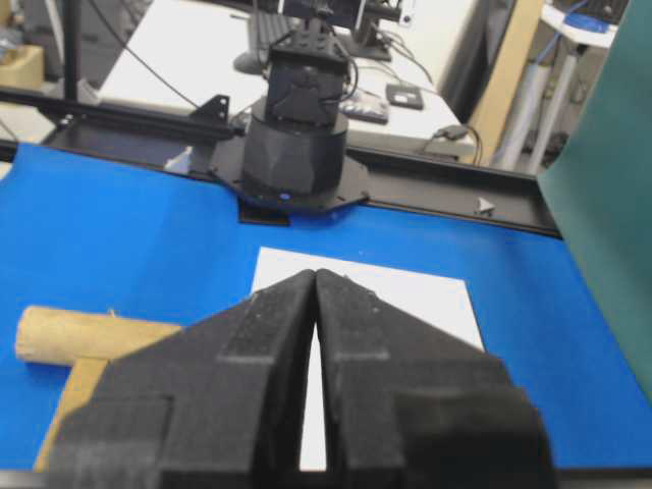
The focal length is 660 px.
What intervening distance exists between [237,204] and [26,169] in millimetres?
248

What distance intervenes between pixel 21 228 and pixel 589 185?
61.5 centimetres

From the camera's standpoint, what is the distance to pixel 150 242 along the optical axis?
681 millimetres

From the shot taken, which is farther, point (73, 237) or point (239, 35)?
point (239, 35)

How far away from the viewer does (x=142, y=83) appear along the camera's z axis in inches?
43.88

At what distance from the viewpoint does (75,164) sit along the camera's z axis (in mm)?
804

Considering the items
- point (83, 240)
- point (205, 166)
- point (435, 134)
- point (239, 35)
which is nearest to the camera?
point (83, 240)

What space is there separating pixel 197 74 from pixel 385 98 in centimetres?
36.3

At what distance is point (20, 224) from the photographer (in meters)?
0.671

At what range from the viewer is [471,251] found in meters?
0.778

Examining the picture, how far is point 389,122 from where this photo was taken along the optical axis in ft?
3.898

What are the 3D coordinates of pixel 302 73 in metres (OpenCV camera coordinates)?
(-0.020, -0.187, 0.687)

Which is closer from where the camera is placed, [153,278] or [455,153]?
[153,278]

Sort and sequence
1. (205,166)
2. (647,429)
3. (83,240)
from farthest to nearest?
(205,166)
(83,240)
(647,429)

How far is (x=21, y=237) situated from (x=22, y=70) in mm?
2184

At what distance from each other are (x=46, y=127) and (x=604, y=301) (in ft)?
2.465

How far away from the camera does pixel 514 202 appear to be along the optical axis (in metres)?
0.926

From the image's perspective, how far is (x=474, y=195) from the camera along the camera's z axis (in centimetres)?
92.4

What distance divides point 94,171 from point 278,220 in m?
0.234

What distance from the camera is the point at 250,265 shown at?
2.219 feet

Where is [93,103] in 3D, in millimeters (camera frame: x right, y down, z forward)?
(-339, -224, 981)

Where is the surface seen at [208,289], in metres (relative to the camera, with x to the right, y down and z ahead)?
(-0.107, 0.034, 0.626)

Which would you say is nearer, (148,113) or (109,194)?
(109,194)
